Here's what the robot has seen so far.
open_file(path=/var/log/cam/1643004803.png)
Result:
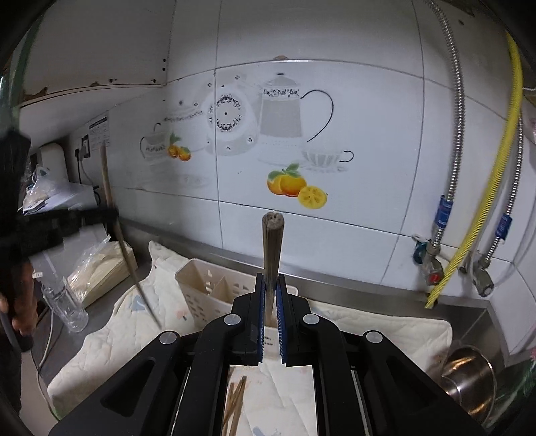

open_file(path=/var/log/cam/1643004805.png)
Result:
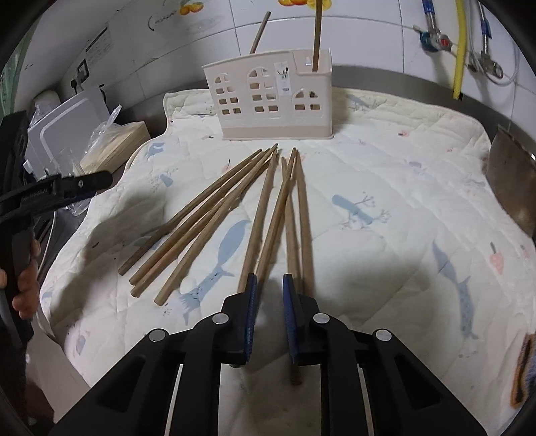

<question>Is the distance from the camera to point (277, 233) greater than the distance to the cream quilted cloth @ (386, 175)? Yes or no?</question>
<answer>no</answer>
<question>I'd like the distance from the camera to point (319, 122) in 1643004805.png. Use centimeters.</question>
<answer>It's about 27.1 cm away.</answer>
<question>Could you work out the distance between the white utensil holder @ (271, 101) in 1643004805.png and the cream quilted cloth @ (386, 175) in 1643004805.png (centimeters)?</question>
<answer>I'd say 18.7 cm.</answer>
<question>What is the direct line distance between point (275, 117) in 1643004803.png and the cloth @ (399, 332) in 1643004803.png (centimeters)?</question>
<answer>About 45.5 cm, straight-line.</answer>
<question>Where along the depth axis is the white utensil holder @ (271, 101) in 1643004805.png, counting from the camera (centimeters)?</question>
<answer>25.9 cm, roughly.</answer>
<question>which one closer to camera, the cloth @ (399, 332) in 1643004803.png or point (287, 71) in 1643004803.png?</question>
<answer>Point (287, 71) in 1643004803.png is closest.</answer>
